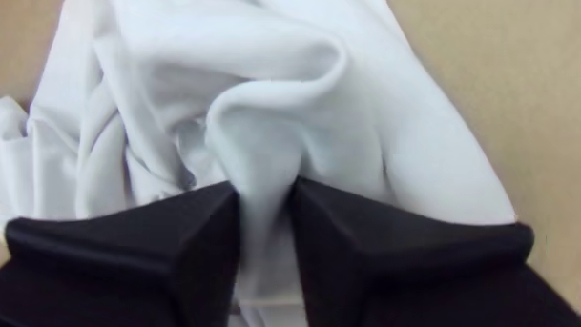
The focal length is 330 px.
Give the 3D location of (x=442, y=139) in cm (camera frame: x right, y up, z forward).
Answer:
(5.6, 0.7, 11.2)

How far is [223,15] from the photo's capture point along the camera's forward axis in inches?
3.42

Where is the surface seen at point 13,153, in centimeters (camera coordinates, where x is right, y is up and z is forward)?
(-13.2, -0.3, 11.7)

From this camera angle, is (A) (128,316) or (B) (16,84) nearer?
(A) (128,316)

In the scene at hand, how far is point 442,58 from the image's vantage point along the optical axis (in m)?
0.16

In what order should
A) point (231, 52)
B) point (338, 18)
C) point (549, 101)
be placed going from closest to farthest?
1. point (231, 52)
2. point (338, 18)
3. point (549, 101)

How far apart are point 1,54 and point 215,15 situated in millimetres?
221

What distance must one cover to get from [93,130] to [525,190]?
23.4 centimetres

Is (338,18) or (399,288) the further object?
(338,18)

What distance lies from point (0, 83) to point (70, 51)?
0.09 m

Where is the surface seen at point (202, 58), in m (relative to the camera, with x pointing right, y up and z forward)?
(-0.025, 0.029, 0.087)

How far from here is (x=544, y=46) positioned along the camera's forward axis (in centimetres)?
15.5

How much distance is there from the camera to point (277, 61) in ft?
0.28

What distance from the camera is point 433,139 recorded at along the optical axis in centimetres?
11.2

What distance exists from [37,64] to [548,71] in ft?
1.12

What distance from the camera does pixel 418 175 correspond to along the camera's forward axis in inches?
4.40

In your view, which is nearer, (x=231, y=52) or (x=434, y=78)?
(x=231, y=52)

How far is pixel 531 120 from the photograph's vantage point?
0.522 feet

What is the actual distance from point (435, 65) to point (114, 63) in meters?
0.16

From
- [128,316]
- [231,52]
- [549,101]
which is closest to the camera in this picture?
[128,316]

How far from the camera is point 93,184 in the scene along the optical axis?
122mm

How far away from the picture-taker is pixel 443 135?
112 mm
